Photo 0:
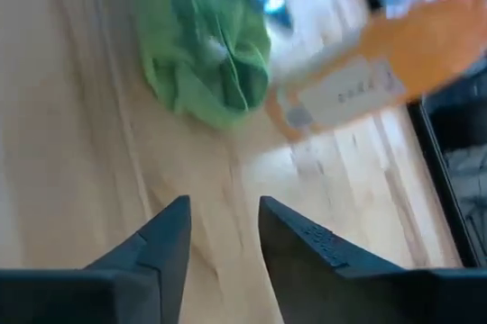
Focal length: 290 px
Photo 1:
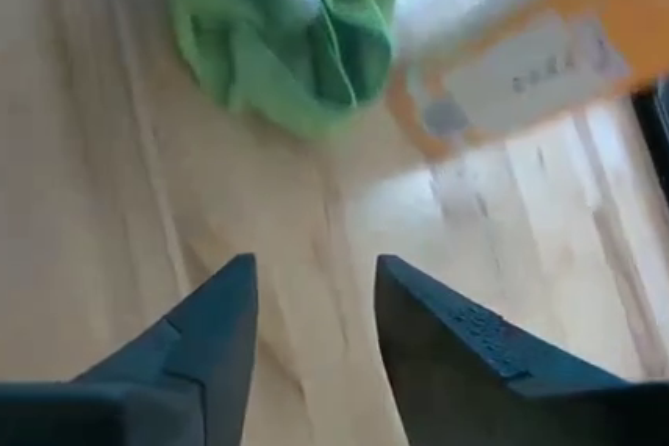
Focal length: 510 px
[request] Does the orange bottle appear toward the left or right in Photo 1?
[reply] right
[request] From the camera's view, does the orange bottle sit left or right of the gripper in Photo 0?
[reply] right
